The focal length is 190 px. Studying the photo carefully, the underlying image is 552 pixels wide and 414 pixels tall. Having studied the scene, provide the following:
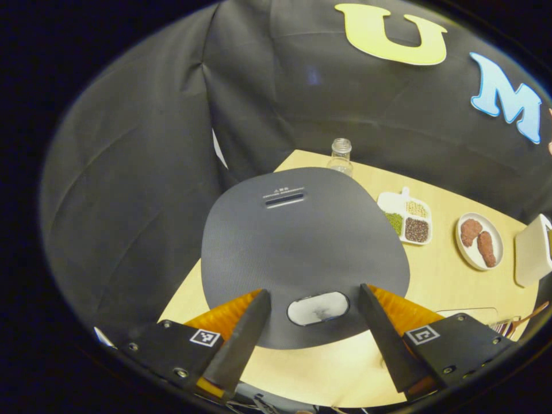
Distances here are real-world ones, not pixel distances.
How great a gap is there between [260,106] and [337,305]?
70.2 cm

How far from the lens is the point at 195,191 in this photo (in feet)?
2.45

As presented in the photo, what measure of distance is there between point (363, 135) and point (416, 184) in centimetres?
26.0

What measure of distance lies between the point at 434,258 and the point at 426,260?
0.03 meters

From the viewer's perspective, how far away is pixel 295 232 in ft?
0.61

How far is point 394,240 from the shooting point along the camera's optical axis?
161 mm

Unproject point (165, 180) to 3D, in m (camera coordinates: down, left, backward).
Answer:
(-0.117, 0.444, -0.626)

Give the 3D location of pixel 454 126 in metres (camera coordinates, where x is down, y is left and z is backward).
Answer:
(-0.292, -0.508, -0.296)

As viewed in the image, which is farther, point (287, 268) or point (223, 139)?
point (223, 139)

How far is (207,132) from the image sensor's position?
0.67 m

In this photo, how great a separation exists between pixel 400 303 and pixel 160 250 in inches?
34.83

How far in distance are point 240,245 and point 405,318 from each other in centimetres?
16.8

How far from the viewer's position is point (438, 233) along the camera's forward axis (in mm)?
340

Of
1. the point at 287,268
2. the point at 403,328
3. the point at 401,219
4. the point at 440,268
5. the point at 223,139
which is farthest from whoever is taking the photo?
the point at 223,139

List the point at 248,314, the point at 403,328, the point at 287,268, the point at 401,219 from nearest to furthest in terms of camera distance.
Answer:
the point at 403,328
the point at 248,314
the point at 287,268
the point at 401,219

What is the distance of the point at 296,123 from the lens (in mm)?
594

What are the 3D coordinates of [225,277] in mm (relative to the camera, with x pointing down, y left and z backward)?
(79, 54, -171)

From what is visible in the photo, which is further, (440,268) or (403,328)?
(440,268)

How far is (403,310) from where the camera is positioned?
0.263ft

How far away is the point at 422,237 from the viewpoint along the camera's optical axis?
33.8 cm

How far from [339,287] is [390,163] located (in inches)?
22.84

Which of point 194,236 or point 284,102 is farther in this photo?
point 194,236

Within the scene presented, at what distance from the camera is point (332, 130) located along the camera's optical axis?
55.4 cm
